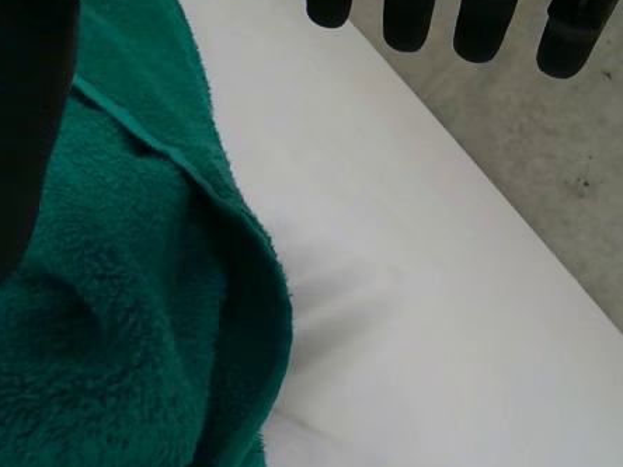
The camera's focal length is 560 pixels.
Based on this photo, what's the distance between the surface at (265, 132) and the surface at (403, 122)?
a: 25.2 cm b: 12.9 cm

a

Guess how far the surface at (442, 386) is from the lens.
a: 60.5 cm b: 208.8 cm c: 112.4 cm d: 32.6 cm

d

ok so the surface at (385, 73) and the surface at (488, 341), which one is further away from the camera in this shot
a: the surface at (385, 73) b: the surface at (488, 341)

a

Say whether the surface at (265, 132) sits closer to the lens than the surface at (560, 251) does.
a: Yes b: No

a

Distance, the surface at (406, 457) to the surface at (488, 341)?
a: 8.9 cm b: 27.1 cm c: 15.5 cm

c

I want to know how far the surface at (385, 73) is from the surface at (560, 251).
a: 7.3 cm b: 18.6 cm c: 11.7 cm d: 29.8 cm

d

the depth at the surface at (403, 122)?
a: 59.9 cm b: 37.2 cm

a

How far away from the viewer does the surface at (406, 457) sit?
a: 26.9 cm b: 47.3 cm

a

